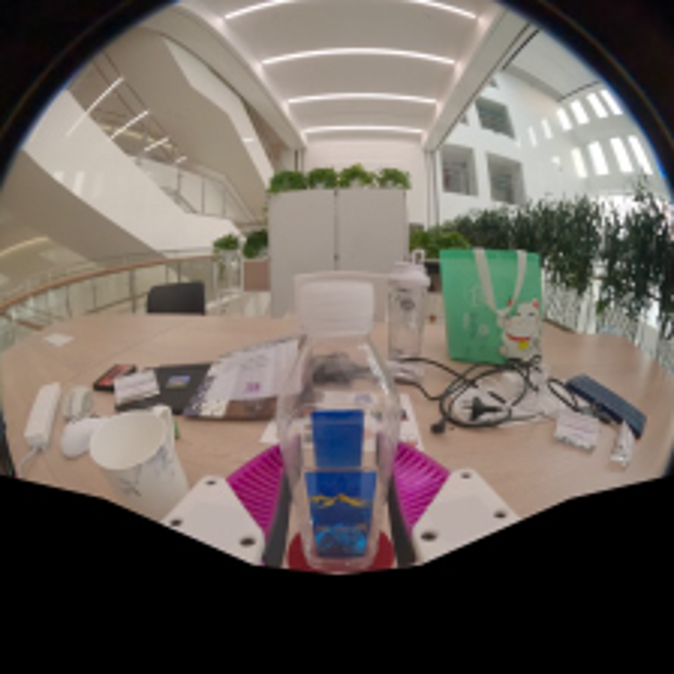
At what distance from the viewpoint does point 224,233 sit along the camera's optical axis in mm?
5012

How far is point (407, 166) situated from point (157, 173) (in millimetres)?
6605

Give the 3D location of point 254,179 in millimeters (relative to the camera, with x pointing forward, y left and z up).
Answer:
(5433, 2092, 3879)

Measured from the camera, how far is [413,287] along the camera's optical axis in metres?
0.485

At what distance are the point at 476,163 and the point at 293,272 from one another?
20.217 feet

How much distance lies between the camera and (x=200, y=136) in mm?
3452

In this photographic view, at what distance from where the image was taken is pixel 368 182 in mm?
2565

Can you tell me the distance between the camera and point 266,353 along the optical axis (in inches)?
20.56

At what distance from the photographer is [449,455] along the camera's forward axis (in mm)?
282

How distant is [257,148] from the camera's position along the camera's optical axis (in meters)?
5.083

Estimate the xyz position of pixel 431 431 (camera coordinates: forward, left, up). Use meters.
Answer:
(0.332, -0.129, -0.134)

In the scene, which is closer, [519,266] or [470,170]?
[519,266]

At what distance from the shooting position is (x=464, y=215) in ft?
13.957

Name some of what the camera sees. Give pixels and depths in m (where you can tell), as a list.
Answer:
- white cup (136, 452): 0.178 m
- green bag (491, 302): 0.487 m
- dark booklet (197, 383): 0.433 m
- clear plastic water bottle (338, 437)
- clear pitcher-like container (332, 311)
- light wooden table (513, 452): 0.264 m

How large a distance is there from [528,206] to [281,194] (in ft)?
10.480

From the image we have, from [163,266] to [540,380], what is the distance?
4519mm

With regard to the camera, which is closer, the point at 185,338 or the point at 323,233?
the point at 185,338

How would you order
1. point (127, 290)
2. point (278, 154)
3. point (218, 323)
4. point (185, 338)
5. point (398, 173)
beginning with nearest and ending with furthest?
point (185, 338)
point (218, 323)
point (398, 173)
point (127, 290)
point (278, 154)
